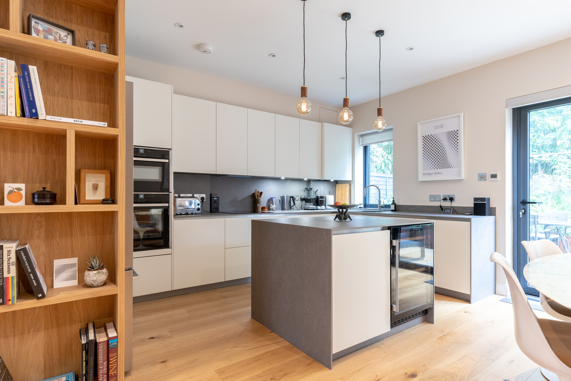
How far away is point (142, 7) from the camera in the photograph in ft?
8.27

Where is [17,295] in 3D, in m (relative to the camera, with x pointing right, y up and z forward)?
(-1.30, -0.51, 1.42)

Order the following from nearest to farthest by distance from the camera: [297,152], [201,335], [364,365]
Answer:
[364,365] < [201,335] < [297,152]

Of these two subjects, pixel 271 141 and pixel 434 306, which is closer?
pixel 434 306

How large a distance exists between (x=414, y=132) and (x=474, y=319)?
100 inches

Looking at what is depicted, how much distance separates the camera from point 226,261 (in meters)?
3.59

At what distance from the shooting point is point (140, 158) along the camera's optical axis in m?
3.04

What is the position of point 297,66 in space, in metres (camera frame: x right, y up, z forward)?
(0.14, 1.52, 3.71)

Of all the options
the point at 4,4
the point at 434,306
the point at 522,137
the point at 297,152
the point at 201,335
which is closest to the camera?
the point at 4,4

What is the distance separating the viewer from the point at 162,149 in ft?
10.5

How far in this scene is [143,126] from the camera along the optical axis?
3.09m

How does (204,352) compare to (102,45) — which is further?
(204,352)

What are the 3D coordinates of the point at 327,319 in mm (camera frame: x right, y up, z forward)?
(258, -812, 1932)

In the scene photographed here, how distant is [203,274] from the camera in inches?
134

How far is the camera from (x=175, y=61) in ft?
11.7

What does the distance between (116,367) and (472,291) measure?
3.25 m

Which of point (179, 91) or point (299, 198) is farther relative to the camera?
point (299, 198)

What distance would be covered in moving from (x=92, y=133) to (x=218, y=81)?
9.29ft

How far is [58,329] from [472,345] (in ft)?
8.84

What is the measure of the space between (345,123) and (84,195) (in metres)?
2.19

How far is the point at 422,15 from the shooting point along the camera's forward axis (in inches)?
104

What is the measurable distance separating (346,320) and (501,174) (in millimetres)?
2681

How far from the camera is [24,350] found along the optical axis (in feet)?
4.98
